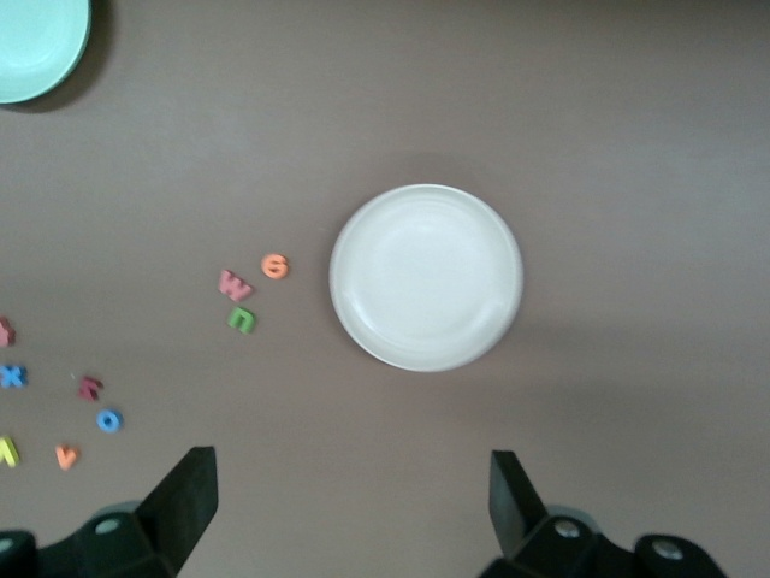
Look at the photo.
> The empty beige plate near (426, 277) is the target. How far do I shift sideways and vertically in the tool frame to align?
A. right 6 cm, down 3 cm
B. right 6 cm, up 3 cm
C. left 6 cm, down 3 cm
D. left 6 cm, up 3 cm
B. right 6 cm, up 3 cm
